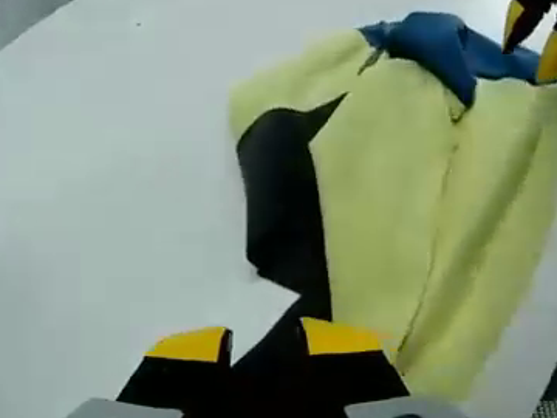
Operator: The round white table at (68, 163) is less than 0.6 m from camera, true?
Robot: Yes
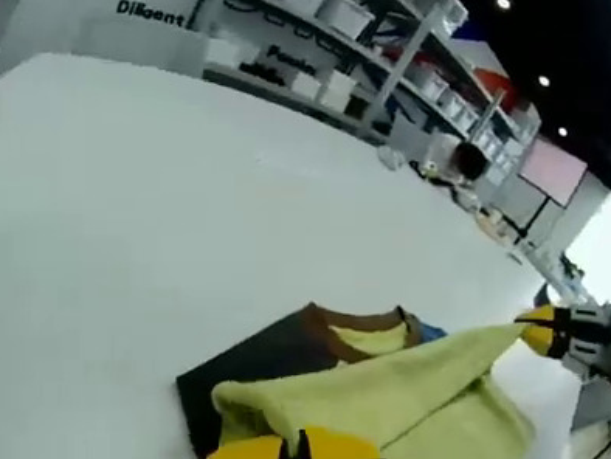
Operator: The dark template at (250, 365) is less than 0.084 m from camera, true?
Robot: No
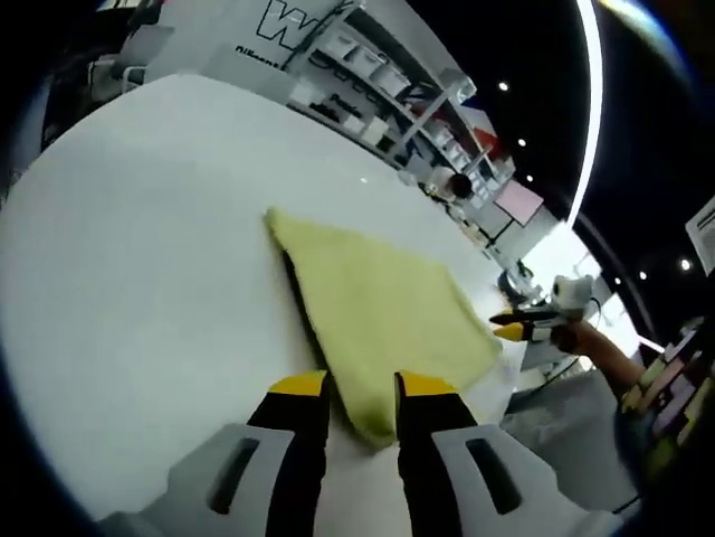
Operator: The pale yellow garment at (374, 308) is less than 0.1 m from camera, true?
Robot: No
